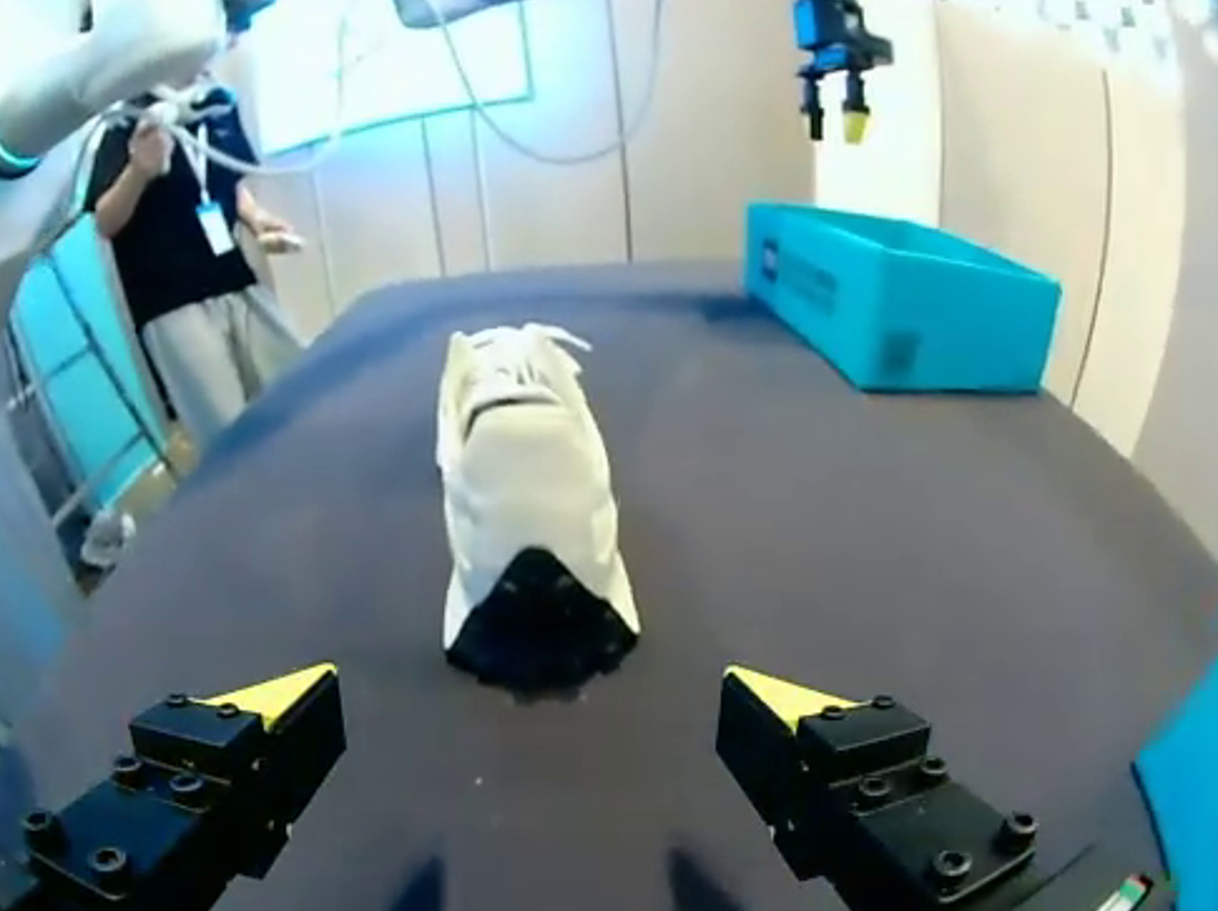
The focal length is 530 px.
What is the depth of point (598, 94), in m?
1.505
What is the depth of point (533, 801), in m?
0.180
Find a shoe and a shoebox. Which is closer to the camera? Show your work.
Shoe: pixel (538, 618), depth: about 20.1 cm
Shoebox: pixel (912, 307), depth: about 37.5 cm
Depths: 20.1 < 37.5
Answer: shoe
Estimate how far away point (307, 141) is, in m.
1.487
